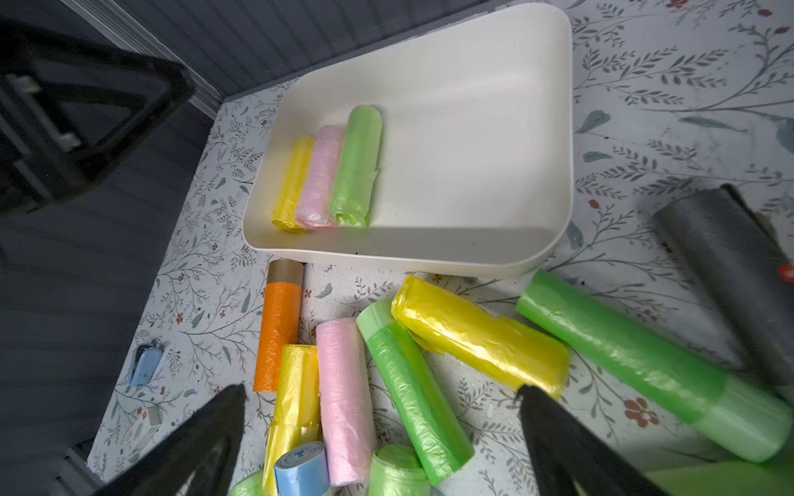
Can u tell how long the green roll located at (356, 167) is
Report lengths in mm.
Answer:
153 mm
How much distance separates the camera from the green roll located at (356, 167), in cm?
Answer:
34.5 cm
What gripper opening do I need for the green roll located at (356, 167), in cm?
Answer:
5.1 cm
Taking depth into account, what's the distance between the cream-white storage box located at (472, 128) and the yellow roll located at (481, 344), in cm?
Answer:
24.0 cm
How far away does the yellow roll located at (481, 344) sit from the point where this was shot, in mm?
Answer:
227 mm
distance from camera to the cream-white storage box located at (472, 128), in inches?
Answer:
13.5 in
